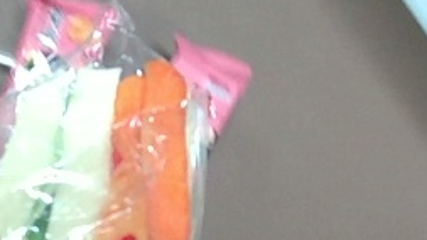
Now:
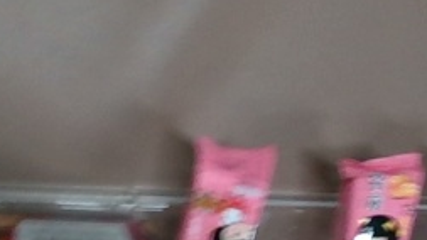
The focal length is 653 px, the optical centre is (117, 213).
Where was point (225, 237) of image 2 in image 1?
out of view
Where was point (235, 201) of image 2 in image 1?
out of view
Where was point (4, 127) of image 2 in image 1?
out of view
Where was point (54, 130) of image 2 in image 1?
out of view
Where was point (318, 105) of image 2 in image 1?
out of view
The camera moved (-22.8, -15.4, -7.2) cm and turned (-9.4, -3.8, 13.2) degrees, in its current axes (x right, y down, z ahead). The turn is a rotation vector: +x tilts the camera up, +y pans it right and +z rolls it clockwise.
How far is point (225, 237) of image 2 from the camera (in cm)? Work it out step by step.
Match in image 1: out of view, so can't triangulate
Depth: about 44.3 cm
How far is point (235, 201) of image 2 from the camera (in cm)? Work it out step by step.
Match in image 1: out of view, so can't triangulate
Depth: about 43.8 cm
